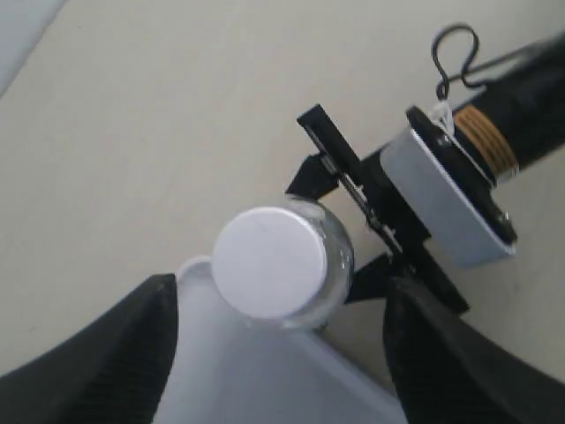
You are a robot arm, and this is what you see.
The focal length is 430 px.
lateral correction for the tray at (255, 382):
2.2 centimetres left.
the tray at (255, 382) depth (from camera):
35.2 centimetres.
